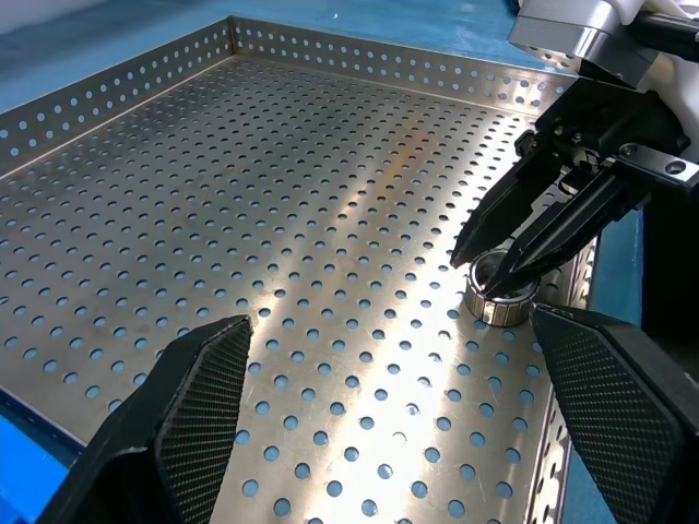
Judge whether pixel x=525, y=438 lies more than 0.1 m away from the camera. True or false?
true

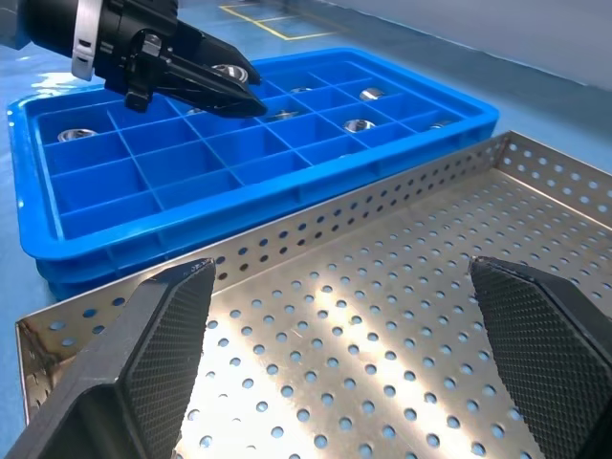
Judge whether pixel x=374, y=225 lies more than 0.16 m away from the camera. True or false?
true

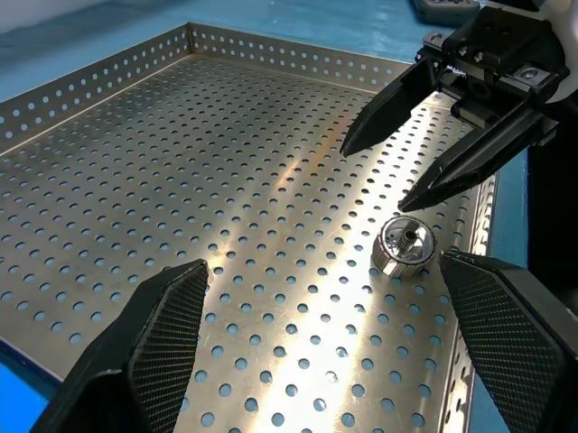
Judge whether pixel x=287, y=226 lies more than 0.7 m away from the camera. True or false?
false

